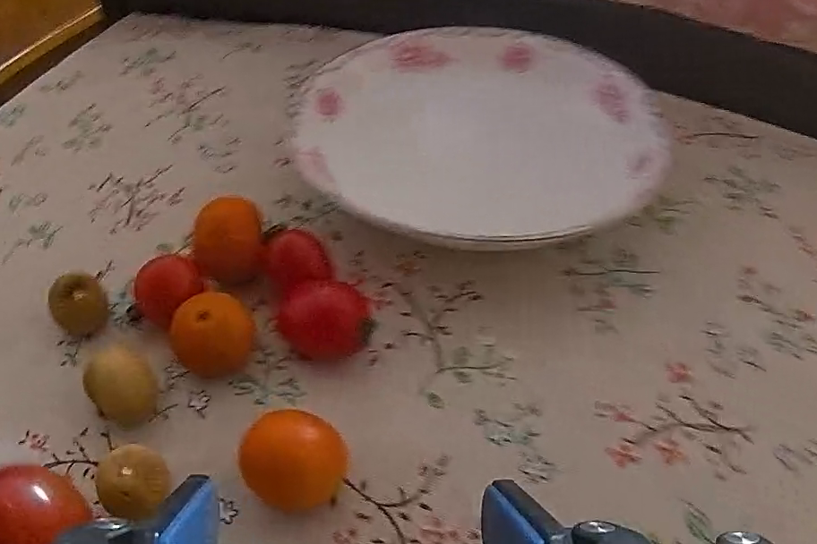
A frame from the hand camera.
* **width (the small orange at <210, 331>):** 3.2 cm
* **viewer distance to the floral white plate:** 33.1 cm
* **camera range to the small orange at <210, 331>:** 24.0 cm
